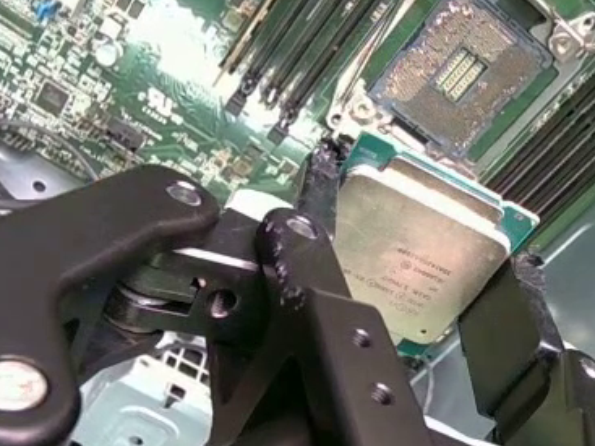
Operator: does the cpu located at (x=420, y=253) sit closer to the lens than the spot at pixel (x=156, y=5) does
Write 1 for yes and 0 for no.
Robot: 1
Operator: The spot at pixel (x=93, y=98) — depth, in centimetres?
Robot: About 28.9 cm.
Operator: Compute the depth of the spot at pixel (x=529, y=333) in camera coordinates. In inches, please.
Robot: 4.8 in from the camera.
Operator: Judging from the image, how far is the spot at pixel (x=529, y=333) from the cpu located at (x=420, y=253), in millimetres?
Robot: 32 mm or so.
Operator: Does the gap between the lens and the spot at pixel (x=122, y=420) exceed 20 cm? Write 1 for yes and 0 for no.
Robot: 1
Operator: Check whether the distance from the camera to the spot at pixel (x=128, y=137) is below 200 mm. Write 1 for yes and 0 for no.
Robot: 0
